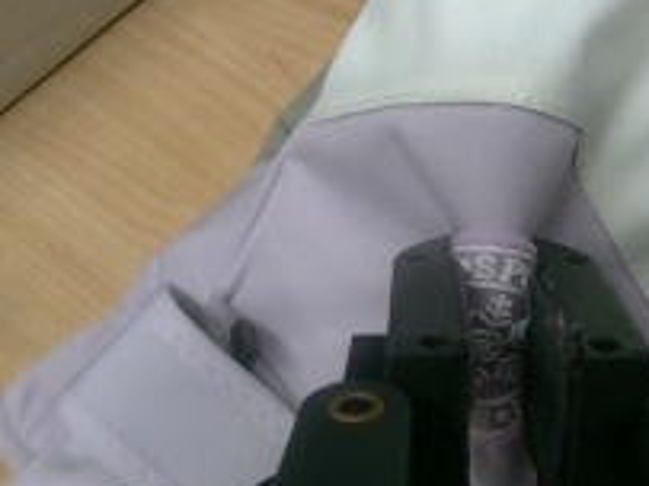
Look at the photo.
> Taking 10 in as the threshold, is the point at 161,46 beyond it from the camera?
Yes.
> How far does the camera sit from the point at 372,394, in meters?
About 0.072 m.
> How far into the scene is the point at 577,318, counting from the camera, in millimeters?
About 80 mm.
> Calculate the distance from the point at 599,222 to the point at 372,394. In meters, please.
About 0.056 m.
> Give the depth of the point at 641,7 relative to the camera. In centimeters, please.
About 9.9 cm.
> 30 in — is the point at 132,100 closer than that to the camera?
Yes.
